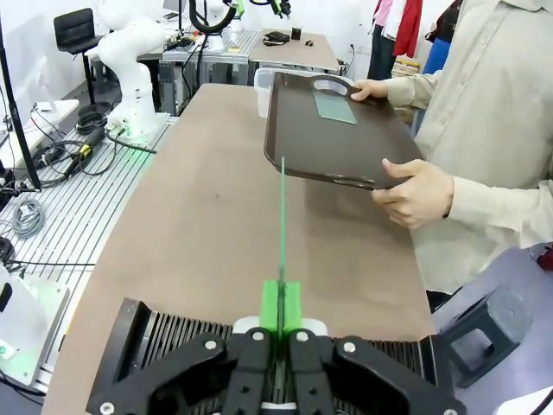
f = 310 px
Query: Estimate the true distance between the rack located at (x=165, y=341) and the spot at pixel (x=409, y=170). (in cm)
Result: 41.7 cm
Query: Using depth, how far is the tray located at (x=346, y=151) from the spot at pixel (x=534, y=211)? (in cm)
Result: 33.6 cm
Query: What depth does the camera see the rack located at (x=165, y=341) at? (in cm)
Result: 38.4 cm
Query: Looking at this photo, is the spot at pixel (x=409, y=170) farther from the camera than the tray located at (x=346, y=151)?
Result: no
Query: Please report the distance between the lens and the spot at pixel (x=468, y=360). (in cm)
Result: 125.0 cm
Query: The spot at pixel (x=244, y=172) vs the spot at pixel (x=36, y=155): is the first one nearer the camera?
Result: yes
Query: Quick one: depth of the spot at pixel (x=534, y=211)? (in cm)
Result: 36.5 cm
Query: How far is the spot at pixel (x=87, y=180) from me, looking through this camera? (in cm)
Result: 82.8 cm
